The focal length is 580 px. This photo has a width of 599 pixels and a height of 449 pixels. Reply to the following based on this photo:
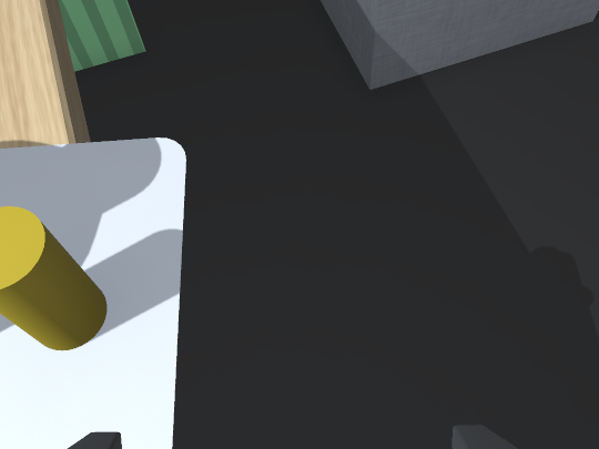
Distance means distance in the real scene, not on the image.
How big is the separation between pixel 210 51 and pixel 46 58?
3.475ft

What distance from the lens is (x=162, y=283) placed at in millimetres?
185

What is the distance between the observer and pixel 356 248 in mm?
1002

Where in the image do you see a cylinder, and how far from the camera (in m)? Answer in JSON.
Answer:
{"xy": [28, 277], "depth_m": 0.139}

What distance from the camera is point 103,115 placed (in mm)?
1175

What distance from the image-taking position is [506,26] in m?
1.153

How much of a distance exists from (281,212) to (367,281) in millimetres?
201

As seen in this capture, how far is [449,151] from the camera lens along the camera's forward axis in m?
1.094

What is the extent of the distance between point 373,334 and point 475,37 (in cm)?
62.5

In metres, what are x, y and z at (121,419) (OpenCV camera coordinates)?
(-0.051, 0.056, 0.164)

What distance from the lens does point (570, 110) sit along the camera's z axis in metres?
1.129

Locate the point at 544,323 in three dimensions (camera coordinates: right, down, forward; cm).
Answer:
(38.7, 15.7, 92.2)

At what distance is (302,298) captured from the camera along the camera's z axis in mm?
961

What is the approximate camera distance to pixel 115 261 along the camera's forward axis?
190mm
